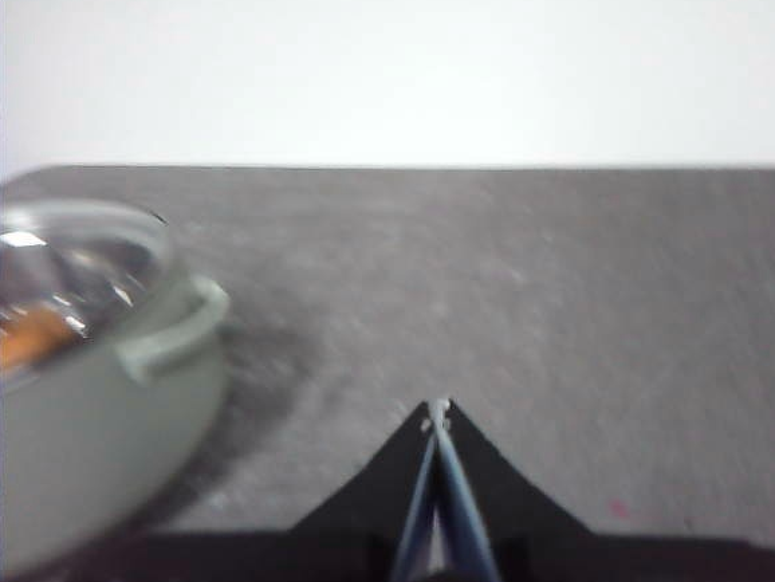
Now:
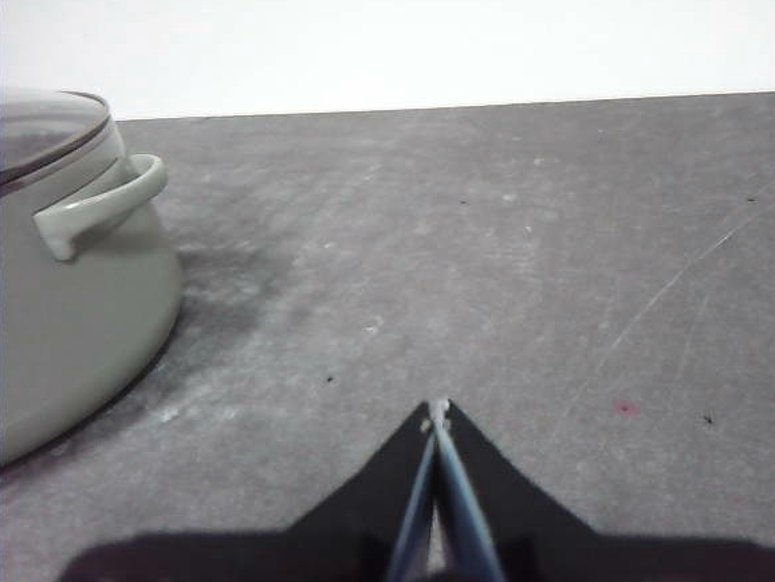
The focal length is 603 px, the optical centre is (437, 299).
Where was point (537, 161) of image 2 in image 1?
[546, 236]
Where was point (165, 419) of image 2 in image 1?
[217, 506]
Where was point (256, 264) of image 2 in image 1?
[289, 341]
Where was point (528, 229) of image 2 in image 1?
[538, 311]
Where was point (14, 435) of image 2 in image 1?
[92, 527]
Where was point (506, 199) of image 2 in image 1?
[517, 277]
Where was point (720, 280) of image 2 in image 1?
[710, 379]
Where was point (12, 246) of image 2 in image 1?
[98, 372]
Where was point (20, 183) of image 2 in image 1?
[105, 317]
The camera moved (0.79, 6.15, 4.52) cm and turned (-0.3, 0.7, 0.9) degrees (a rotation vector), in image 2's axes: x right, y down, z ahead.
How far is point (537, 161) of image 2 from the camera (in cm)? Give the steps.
In image 1: (546, 236)
Lens distortion: small
Corrected for the turn = (546, 236) rotated by (0.3, -0.7, -0.9) degrees = (537, 231)
Parallax in y = 231 - 161 = 70 px
Pixels from centre = 231 - 299 = -68 px
Depth = (focal length * move down - pixels from centre * move ahead) / parallax = (603 * 6.15 - (-68) * 4.52) / 70 = (3708.45 - (-307.36)) / 70 = 4015.81 / 70 = 57.4 cm
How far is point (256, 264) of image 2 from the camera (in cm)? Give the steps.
In image 1: (289, 341)
Lens distortion: small
Corrected for the turn = (289, 341) rotated by (0.3, -0.7, -0.9) degrees = (282, 340)
Parallax in y = 340 - 264 = 76 px
Pixels from centre = 340 - 299 = 41 px
Depth = (focal length * move down - pixels from centre * move ahead) / parallax = (603 * 6.15 - 41 * 4.52) / 76 = (3708.45 - 185.32) / 76 = 3523.13 / 76 = 46.4 cm
